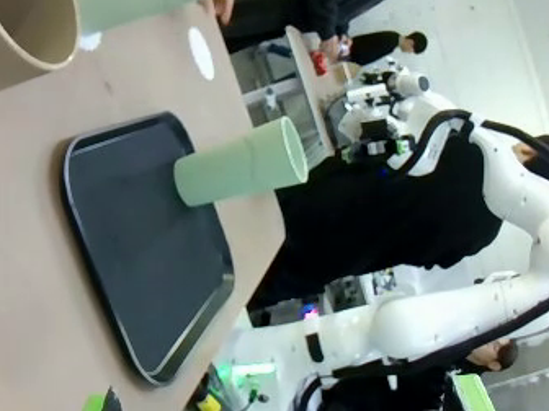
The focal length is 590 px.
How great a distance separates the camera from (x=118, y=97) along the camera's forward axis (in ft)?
2.221

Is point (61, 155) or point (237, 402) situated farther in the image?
point (237, 402)

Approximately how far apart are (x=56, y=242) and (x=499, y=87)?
4.938 meters

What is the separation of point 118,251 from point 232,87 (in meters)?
0.658

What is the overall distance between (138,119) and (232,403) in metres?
0.608

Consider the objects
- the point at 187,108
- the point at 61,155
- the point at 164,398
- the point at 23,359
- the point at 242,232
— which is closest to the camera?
the point at 23,359

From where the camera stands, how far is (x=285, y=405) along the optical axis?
1132 mm

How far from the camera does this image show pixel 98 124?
61.6 centimetres

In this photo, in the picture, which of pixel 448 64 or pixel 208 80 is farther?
pixel 448 64

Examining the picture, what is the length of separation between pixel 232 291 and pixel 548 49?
438.9cm

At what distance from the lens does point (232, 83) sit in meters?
1.176

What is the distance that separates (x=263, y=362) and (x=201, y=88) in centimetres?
51.5

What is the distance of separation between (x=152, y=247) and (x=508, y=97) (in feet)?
15.703

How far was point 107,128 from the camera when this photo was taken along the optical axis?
1.941ft

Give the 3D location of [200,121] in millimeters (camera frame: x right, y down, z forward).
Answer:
(-117, -132, 928)

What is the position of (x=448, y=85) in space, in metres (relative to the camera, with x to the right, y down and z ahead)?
(1.503, -1.024, 4.926)

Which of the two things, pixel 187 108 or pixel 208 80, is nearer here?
pixel 187 108

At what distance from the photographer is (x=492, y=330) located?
99.7 centimetres

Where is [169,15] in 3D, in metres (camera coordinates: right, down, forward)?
(-0.169, -0.308, 0.922)

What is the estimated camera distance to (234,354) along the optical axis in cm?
112.2

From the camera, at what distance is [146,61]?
0.784m

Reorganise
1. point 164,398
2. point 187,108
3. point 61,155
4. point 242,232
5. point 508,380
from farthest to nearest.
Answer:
1. point 508,380
2. point 242,232
3. point 187,108
4. point 164,398
5. point 61,155

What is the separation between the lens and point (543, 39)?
4386mm
